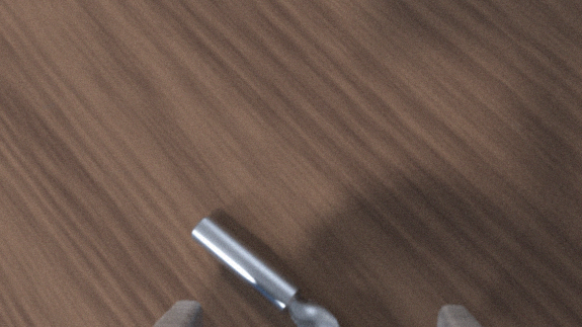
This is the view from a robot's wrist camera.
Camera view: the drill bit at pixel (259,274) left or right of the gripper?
Left, judging by the image.
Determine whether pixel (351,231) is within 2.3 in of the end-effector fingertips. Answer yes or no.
yes
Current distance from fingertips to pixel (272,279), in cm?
Around 1.5 cm to pixel (272,279).
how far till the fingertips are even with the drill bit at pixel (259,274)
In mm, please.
The drill bit at pixel (259,274) is 11 mm ahead.
